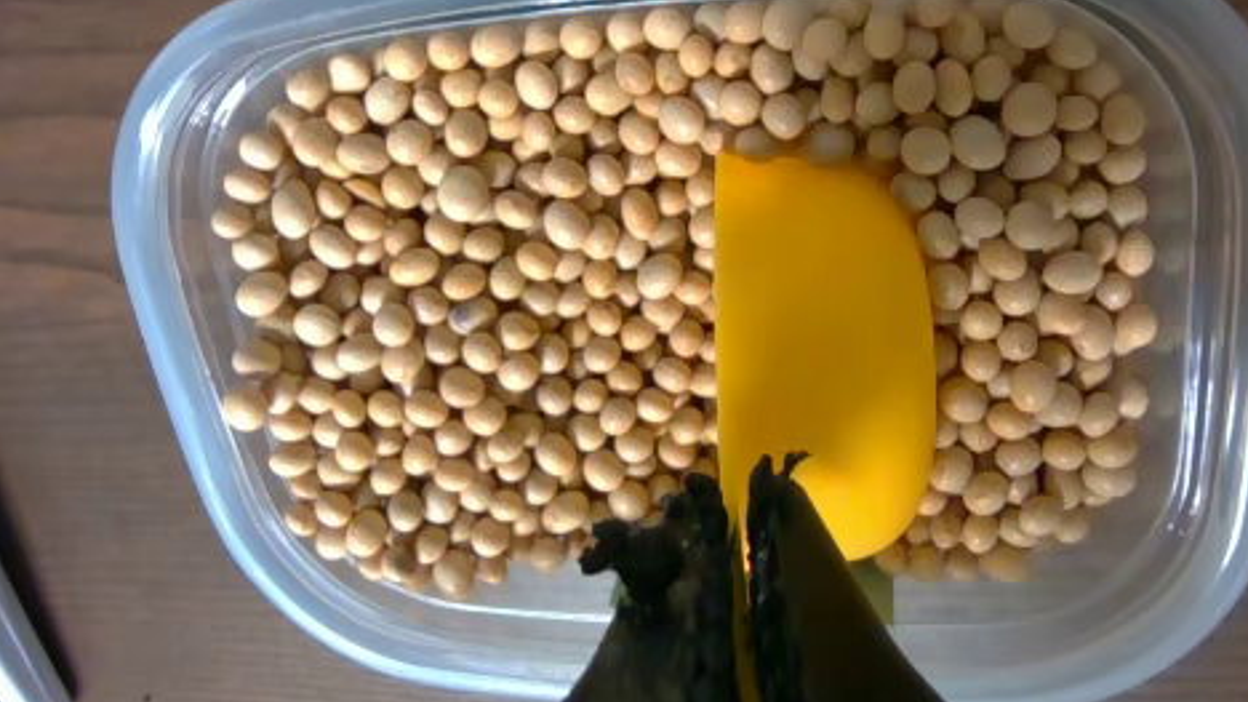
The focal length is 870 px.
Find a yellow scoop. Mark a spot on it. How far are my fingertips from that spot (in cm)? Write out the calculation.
Where the fingertips would meet: at (713, 564), depth: about 9.5 cm
Yellow scoop: at (825, 353), depth: about 11.6 cm
Ahead = object depth - fingertip depth = 11.6 - 9.5 = 2.1 cm
Right of the fingertips: about 1.5 cm
Down from the fingertips: about -2.0 cm
Straight-line distance = sqrt(ahead^2 + right^2 + down^2) = sqrt(2.1^2 + 1.5^2 + (-2.0)^2) = 3.3 cm
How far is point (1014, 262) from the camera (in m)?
0.123
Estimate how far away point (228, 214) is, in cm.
13.1
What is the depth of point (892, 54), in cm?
11.5
